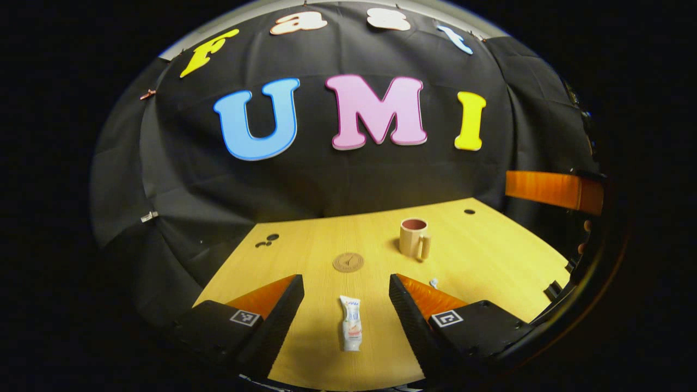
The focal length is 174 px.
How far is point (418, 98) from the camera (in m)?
0.497
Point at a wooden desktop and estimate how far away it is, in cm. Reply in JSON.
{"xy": [490, 261], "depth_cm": 33.7}
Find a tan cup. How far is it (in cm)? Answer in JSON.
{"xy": [414, 237], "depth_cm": 42.4}
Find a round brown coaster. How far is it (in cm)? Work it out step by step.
Location: (349, 263)
Opposite edges: (332, 265), (364, 259)
Size in the image = √((364 - 332)² + (265 - 259)²) = 33 px
Physical size ≈ 8.8 cm
Distance = focal length × physical size / size in the image = 174 × 8.8 / 33 = 46.4 cm
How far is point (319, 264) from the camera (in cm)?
45.4
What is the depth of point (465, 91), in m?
0.463
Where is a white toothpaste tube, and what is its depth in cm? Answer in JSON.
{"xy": [351, 323], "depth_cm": 24.7}
